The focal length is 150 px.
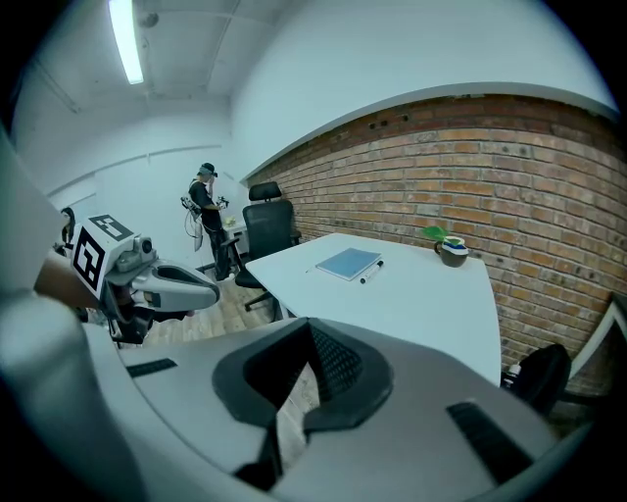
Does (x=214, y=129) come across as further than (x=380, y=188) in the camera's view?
Yes

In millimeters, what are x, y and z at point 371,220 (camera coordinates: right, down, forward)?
(370, -160, 868)

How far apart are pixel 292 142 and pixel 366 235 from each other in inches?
35.84

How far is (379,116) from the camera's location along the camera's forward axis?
0.619 m

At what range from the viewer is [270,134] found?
122.0cm

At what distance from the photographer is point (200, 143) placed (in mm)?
1797

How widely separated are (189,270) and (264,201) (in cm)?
156.9

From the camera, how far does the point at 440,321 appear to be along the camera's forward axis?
23.0 centimetres

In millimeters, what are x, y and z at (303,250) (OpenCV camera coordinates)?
(-41, 21, 710)

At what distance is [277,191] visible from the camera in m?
1.456

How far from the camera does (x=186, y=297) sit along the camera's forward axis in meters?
0.133

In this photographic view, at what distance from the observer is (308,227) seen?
1387 mm

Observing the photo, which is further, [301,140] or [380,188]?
[301,140]

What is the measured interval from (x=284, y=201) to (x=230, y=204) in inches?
57.13

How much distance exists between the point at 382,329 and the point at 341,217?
2.898 feet

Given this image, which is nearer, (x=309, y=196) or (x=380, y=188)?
(x=380, y=188)

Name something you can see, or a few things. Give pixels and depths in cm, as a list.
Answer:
- person [208,221]: 159.7 cm

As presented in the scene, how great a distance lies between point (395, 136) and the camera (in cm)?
60.8
